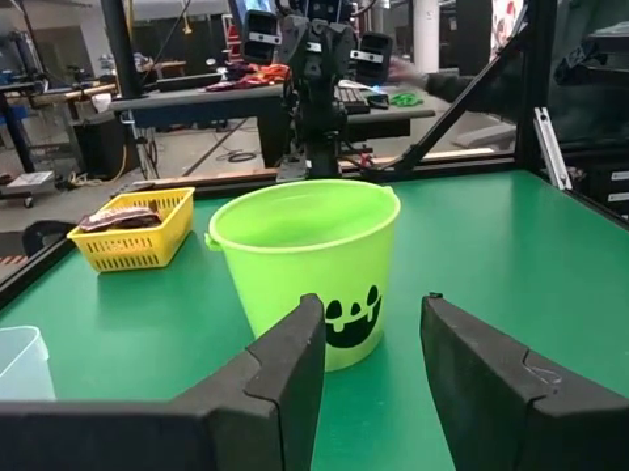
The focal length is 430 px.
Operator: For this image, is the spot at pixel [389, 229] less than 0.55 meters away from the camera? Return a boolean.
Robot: true
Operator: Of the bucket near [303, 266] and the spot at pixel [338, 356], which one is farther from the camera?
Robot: the spot at pixel [338, 356]
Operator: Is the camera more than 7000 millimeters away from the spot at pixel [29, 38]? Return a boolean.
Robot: false
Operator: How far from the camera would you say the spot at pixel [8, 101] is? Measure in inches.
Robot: roughly 152.1 inches
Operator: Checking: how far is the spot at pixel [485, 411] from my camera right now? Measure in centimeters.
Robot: roughly 6.8 centimeters
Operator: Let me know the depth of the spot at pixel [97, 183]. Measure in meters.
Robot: roughly 4.235 meters
